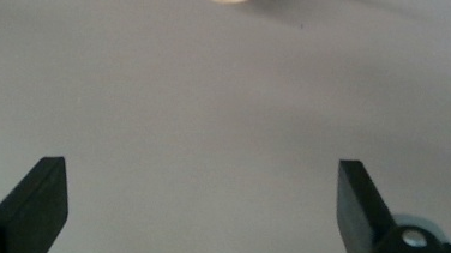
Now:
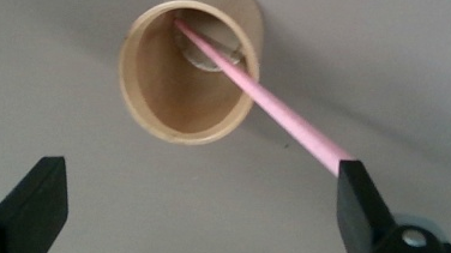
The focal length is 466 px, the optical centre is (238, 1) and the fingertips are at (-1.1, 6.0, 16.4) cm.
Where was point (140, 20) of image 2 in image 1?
out of view
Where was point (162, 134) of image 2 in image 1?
out of view
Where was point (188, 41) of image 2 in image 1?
out of view
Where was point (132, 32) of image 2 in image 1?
out of view
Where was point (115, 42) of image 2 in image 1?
out of view
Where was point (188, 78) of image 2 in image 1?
out of view
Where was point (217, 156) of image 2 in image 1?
[249, 43]
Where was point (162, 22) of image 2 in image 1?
out of view
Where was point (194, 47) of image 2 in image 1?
out of view
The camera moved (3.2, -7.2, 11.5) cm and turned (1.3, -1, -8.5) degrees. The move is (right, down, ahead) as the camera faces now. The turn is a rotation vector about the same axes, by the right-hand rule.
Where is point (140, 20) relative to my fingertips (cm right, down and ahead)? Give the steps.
In image 1: out of view, so can't triangulate
Depth by eye ≈ 26.0 cm
Right of the camera = (x − centre x) × depth ÷ focal length = (140 − 238) × 26.0 ÷ 466 = -5.5 cm
Down from the camera = (y − centre y) × depth ÷ focal length = (20 − 1) × 26.0 ÷ 466 = 1.1 cm
From the fingertips = (right, down, depth) − fingertips = (-5.5, 1.1, 26.0) − (-1.1, 6.0, 16.4) = (-4.4, -4.9, 9.6) cm
Is that point where the fingertips would close? no
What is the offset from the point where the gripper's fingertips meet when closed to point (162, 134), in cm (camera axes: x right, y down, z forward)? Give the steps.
In image 1: out of view, so can't triangulate
Depth by eye ≈ 26.4 cm
Right of the camera = (x − centre x) × depth ÷ focal length = (162 − 238) × 26.4 ÷ 466 = -4.3 cm
Down from the camera = (y − centre y) × depth ÷ focal length = (134 − 1) × 26.4 ÷ 466 = 7.5 cm
From the fingertips = (right, down, depth) − fingertips = (-4.3, 7.5, 26.4) − (-1.1, 6.0, 16.4) = (-3.2, 1.5, 10.0) cm
Is that point where the fingertips would close? no
